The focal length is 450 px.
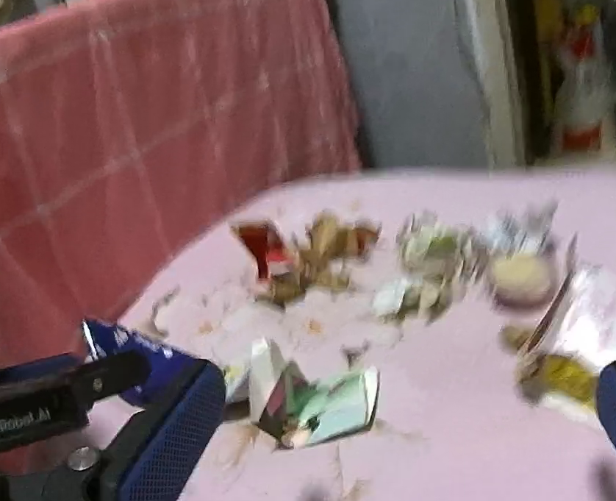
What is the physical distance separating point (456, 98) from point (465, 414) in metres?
0.619

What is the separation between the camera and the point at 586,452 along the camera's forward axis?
0.425 ft

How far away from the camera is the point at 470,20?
59.3 centimetres

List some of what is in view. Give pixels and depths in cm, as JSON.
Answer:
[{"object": "folded green-and-white carton scrap", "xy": [315, 396], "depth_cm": 20.1}, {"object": "red checked cloth", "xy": [116, 140], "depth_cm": 36.2}]

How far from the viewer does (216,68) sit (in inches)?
17.75

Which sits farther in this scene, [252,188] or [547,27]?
[547,27]

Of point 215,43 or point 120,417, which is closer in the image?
point 120,417

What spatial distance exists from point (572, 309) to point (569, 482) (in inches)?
2.72

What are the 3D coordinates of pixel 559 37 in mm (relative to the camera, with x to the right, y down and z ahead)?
(830, -742, 1248)

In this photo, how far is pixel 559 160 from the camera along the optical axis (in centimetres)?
139.3

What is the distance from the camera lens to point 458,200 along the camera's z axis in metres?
0.334

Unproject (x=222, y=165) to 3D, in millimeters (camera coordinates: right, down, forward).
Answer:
(-94, -89, 478)

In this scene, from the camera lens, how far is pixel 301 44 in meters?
0.569

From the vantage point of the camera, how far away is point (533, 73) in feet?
4.268

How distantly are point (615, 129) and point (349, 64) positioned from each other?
116.4 centimetres

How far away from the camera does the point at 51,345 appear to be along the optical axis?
1.026ft

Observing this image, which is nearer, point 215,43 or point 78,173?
point 78,173

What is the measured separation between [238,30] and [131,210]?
0.240 m
